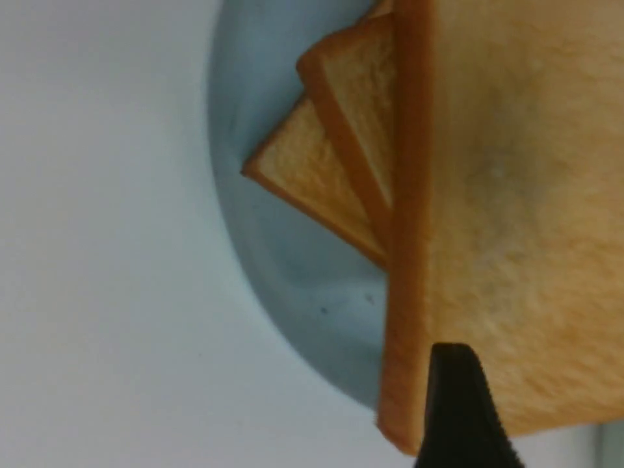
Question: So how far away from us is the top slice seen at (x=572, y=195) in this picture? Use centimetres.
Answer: 16 centimetres

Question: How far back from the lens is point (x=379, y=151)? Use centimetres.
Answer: 15 centimetres

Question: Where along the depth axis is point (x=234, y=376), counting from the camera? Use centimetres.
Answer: 17 centimetres

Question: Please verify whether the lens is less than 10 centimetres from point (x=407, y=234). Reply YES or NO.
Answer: NO

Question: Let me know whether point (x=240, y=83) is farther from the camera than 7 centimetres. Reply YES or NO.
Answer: YES

